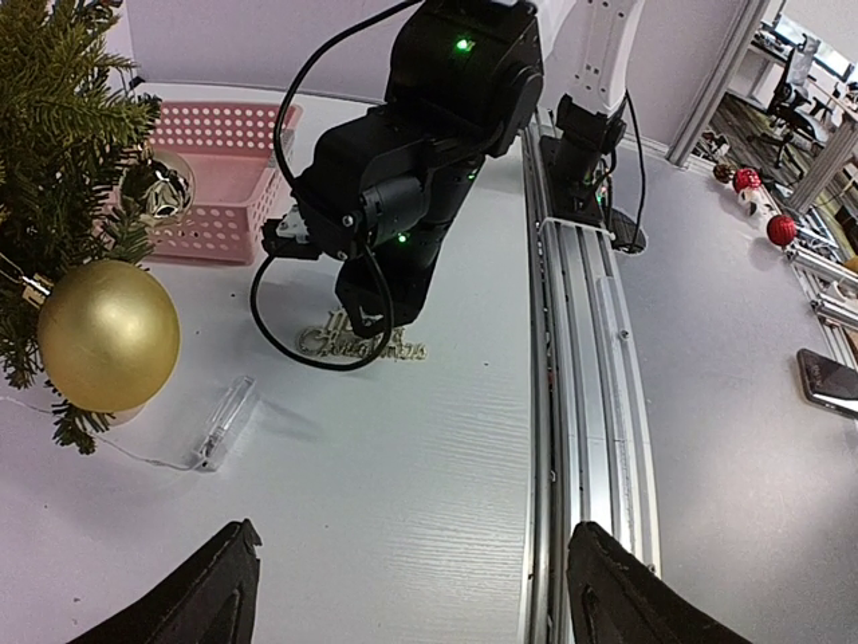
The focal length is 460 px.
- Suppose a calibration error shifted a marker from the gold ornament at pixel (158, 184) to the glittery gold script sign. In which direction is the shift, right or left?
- right
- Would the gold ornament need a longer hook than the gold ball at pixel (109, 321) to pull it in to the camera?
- yes
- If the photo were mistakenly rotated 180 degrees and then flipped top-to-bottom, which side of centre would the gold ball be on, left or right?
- right
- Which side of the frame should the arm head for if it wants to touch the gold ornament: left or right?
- left
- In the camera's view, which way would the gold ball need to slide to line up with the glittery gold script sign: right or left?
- right
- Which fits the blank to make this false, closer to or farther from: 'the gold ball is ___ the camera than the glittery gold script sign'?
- farther from
